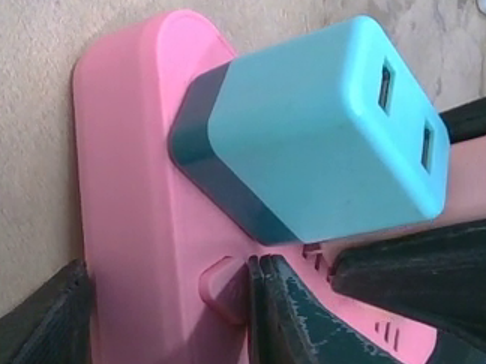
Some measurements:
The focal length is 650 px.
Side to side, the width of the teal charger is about 5.1 cm.
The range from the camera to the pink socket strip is 13.5 cm.
